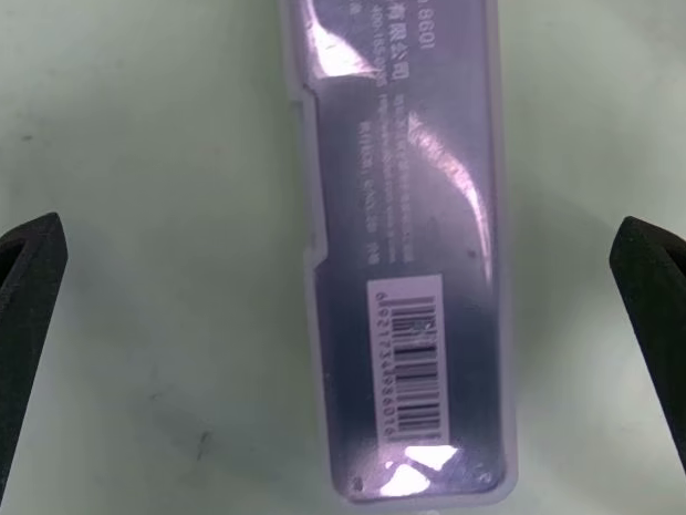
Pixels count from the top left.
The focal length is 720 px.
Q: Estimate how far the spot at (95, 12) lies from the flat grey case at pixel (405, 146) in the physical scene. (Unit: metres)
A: around 0.063 m
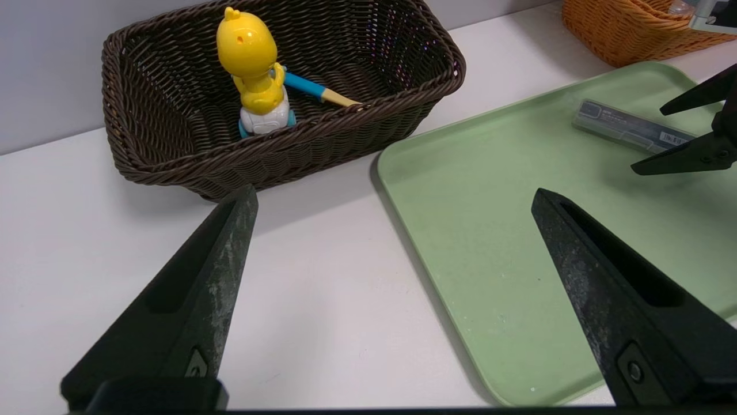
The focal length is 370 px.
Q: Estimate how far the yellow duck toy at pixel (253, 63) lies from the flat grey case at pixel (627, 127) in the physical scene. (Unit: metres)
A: around 0.376 m
